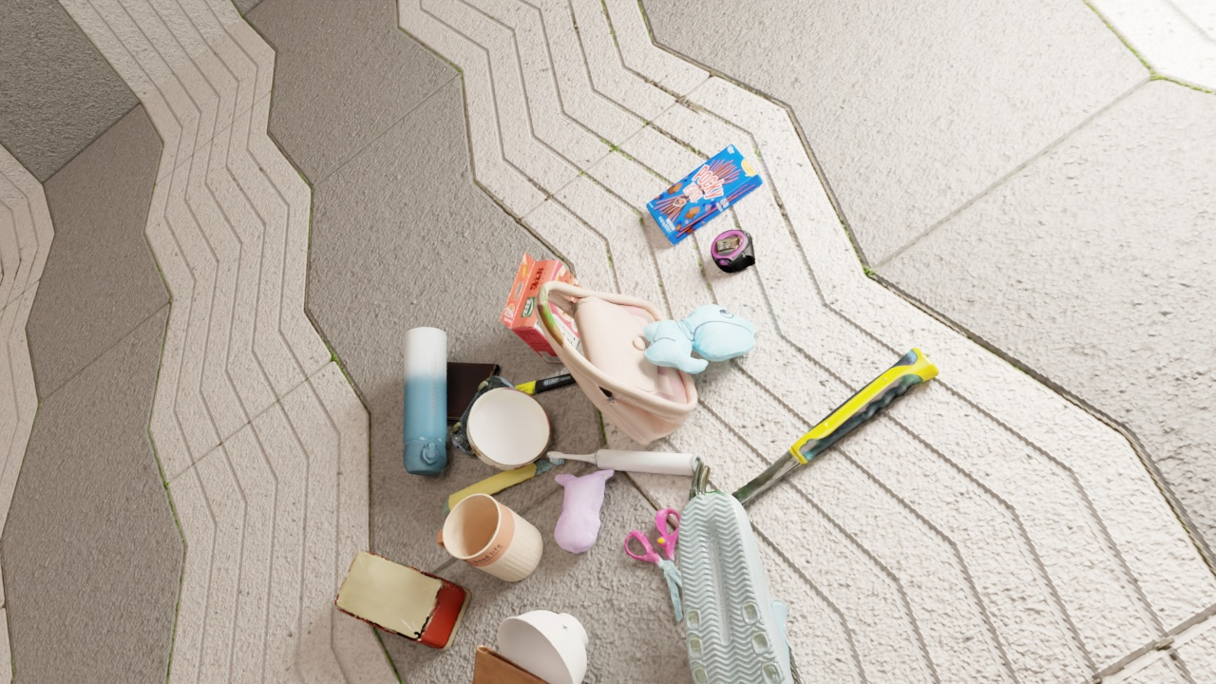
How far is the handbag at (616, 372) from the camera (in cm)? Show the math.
Opposite edges: (560, 282), (643, 445)
Actual size across the view ≈ 22.5 cm
Apparent size = √((643 − 560)² + (445 − 282)²) = 183 px
Focal length ≈ 870 px
Distance from the camera = focal length × actual size ÷ apparent size = 870 × 22.5 ÷ 183 = 107.0 cm
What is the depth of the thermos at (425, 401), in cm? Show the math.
Opposite edges: (426, 326), (425, 475)
Actual size across the view ≈ 21.9 cm
Apparent size = √((426 − 425)² + (475 − 326)²) = 149 px
Distance from the camera = focal length × actual size ÷ apparent size = 870 × 21.9 ÷ 149 = 127.9 cm
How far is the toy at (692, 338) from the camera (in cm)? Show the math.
Opposite edges: (646, 359), (751, 323)
Actual size across the view ≈ 13.9 cm
Apparent size = √((751 − 646)² + (359 − 323)²) = 111 px
Distance from the camera = focal length × actual size ÷ apparent size = 870 × 13.9 ÷ 111 = 108.9 cm
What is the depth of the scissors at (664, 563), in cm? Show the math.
Opposite edges: (672, 508), (676, 621)
Actual size across the view ≈ 13.1 cm
Apparent size = √((676 − 672)² + (621 − 508)²) = 113 px
Distance from the camera = focal length × actual size ÷ apparent size = 870 × 13.1 ÷ 113 = 100.9 cm
